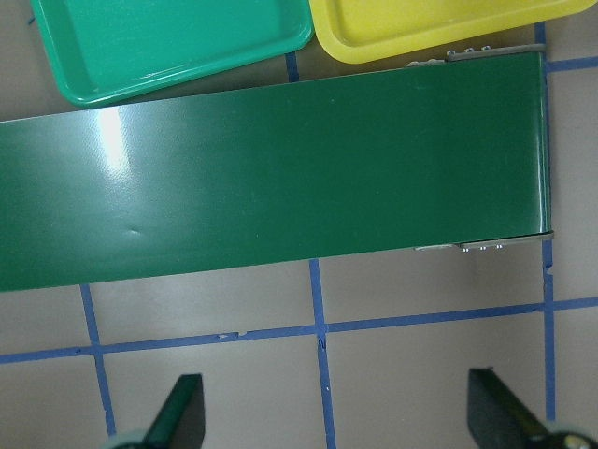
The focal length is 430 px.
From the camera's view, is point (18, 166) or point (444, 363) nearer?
point (18, 166)

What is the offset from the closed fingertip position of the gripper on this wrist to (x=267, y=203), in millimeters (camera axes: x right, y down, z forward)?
(-40, -76, 213)

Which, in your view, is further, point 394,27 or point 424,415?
point 424,415

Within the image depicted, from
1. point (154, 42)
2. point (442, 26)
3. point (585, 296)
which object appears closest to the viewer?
point (442, 26)

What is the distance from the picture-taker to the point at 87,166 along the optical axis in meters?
0.375

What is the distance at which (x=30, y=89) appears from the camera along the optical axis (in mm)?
434

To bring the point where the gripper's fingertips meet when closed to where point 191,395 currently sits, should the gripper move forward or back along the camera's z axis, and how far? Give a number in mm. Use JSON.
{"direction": "back", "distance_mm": 29}

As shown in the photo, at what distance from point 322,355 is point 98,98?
0.342m

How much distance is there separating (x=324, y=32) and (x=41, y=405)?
1.648 feet

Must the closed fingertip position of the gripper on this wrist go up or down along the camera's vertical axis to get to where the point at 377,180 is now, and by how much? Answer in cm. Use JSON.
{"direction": "up", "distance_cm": 9.5}

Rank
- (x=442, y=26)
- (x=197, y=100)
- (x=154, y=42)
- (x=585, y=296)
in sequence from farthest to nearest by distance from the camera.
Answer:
(x=585, y=296), (x=154, y=42), (x=442, y=26), (x=197, y=100)

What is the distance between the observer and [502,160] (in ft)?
1.191

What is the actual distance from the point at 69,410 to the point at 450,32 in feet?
1.833

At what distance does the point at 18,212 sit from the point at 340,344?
33.4 centimetres

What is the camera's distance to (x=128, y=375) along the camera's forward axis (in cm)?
48.0

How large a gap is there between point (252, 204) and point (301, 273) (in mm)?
114

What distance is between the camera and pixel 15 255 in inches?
15.21

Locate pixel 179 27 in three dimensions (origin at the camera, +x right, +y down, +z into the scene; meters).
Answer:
(-0.116, -0.189, 0.418)

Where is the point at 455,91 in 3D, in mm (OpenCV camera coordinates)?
(127, -109, 356)

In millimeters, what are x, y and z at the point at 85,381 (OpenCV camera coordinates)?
(-240, 175, 483)

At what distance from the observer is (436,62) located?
0.354 m

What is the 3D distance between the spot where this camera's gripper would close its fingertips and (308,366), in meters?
0.325

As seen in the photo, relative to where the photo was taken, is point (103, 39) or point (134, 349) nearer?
point (103, 39)

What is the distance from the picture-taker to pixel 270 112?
36.3 cm

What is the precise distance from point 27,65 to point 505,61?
1.463 feet

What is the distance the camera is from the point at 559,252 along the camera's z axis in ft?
1.450

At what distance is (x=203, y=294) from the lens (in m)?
0.462
